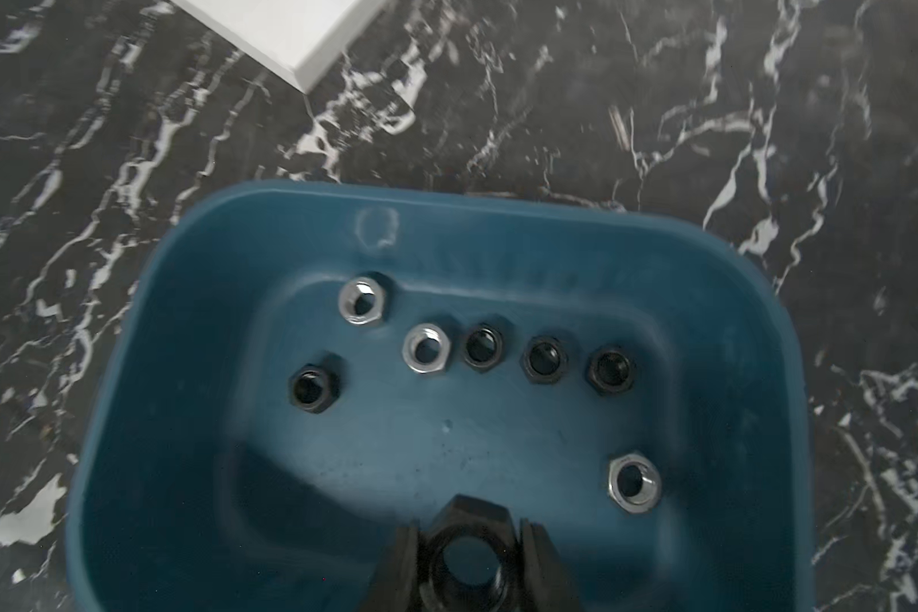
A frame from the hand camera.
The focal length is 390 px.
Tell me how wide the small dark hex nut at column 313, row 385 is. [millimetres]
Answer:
approx. 24 millimetres
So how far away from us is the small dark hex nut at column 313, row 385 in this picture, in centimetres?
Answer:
approx. 19.9 centimetres
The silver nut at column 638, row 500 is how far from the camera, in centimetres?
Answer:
approx. 17.4 centimetres
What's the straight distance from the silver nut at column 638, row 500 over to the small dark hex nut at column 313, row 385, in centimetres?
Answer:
approx. 16.5 centimetres
